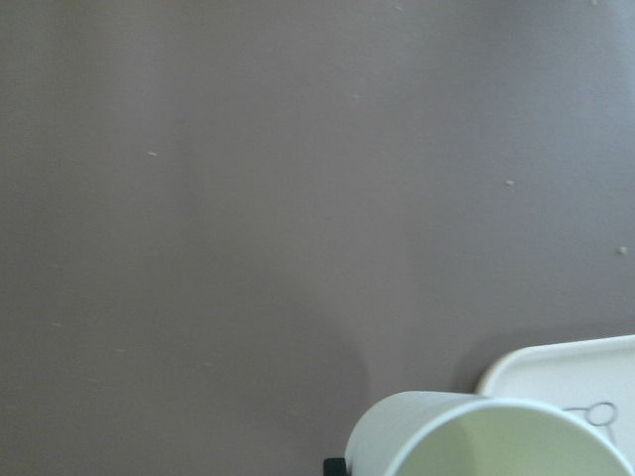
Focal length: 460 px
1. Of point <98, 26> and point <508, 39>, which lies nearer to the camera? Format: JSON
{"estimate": "point <98, 26>"}
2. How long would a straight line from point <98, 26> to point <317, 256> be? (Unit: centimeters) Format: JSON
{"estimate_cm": 16.1}
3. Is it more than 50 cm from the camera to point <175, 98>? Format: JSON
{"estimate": false}
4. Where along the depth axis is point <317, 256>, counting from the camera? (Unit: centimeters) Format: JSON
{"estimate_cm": 22.8}
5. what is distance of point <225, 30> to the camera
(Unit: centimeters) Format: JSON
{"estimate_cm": 24.5}
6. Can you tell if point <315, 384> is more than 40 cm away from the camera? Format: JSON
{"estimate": false}
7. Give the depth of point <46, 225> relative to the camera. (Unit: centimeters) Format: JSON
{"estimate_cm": 21.0}
